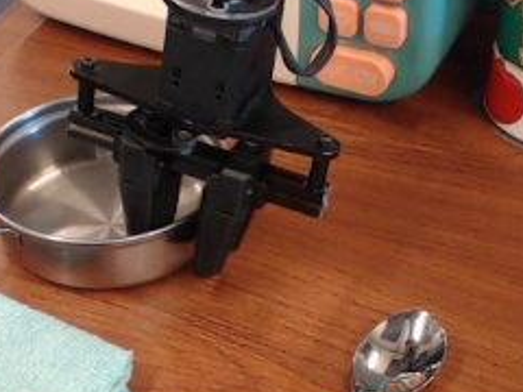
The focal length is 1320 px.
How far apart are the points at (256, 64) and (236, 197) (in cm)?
4.7
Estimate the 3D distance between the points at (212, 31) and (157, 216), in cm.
9.3
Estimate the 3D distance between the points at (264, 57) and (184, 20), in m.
0.042
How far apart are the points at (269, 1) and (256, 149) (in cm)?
5.6
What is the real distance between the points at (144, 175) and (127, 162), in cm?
0.8
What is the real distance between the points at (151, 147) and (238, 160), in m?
0.032
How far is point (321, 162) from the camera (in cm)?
47.3
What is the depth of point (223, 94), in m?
0.458
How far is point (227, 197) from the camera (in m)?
0.480
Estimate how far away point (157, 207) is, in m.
0.511
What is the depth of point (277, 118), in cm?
47.7
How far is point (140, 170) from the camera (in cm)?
48.5
